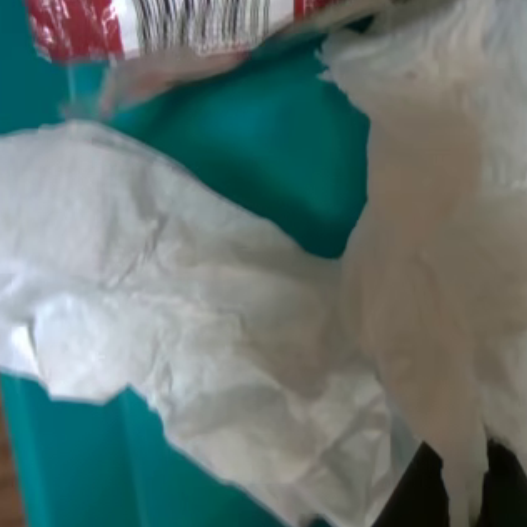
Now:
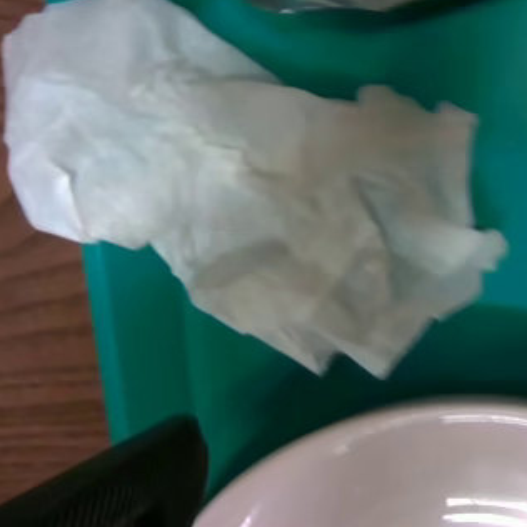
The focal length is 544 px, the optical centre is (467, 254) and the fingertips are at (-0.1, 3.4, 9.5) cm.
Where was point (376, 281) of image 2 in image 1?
[375, 449]
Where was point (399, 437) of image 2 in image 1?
out of view
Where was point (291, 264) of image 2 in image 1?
[282, 418]
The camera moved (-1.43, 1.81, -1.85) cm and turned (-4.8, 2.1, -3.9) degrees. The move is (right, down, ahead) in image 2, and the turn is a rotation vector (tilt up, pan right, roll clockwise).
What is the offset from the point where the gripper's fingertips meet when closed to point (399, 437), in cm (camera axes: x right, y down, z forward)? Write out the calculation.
Same point in image 1: out of view, so can't triangulate
Depth: about 13.5 cm
Right of the camera = (x - centre x) * depth / focal length = (399 - 467) * 13.5 / 544 = -1.7 cm
Down from the camera = (y - centre y) * depth / focal length = (437 - 254) * 13.5 / 544 = 4.5 cm
From the fingertips = (right, down, depth) - fingertips = (-1.7, 4.5, 13.5) - (-0.1, 3.4, 9.5) = (-1.6, 1.1, 4.0) cm
Between the fingers? no
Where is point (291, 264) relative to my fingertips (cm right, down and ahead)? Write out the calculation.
Same point in image 1: (282, 418)
Lens distortion: small
Corrected for the turn = (282, 418) rotated by (4.8, -2.1, 3.9) degrees = (254, 358)
Parallax in y = 358 - 264 = 94 px
Pixels from centre = 358 - 254 = 104 px
Depth = (focal length * move down - pixels from centre * move ahead) / parallax = (544 * 1.81 - 104 * (-1.85)) / 94 = (984.64 - (-192.4)) / 94 = 1177.04 / 94 = 12.5 cm
Right of the camera = (x - centre x) * depth / focal length = (291 - 467) * 12.5 / 544 = -4.0 cm
Down from the camera = (y - centre y) * depth / focal length = (264 - 254) * 12.5 / 544 = 0.2 cm
From the fingertips = (right, down, depth) - fingertips = (-4.0, 0.2, 12.5) - (-0.1, 3.4, 9.5) = (-3.9, -3.2, 3.0) cm
Between the fingers? no
